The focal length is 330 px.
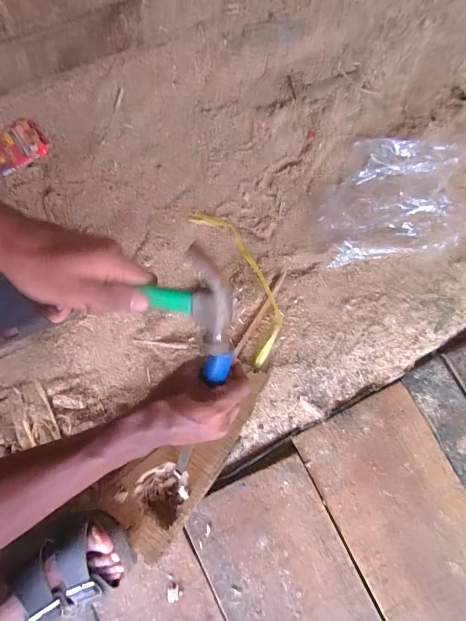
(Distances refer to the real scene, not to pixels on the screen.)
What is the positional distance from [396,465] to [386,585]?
155 millimetres

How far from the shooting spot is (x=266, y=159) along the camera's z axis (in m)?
0.587

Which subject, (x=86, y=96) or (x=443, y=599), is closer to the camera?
(x=443, y=599)

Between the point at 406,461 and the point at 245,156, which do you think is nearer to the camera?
the point at 406,461

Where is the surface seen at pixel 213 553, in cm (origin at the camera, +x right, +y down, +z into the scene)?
(-2.7, 33.6, 44.4)

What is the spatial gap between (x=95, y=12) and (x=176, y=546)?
2.906 feet

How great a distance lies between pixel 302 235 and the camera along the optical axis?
54.9 cm

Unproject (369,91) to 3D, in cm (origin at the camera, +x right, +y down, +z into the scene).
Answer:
(24.5, -39.3, 59.8)

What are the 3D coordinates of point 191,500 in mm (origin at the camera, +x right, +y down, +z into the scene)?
(-53, 242, 409)

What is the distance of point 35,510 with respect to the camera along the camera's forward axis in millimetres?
284

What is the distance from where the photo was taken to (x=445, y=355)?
502mm

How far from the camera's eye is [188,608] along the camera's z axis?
0.434 meters

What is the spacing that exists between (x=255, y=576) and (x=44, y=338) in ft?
1.548

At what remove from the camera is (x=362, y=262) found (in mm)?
529

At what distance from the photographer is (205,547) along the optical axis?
44.5cm

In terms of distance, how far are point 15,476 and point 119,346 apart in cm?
25.7

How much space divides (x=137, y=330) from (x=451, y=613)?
0.587 m

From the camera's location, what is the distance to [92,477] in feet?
1.010

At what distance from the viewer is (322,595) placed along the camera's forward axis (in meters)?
0.433

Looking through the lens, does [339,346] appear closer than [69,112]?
Yes

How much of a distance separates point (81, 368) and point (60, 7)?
626 millimetres
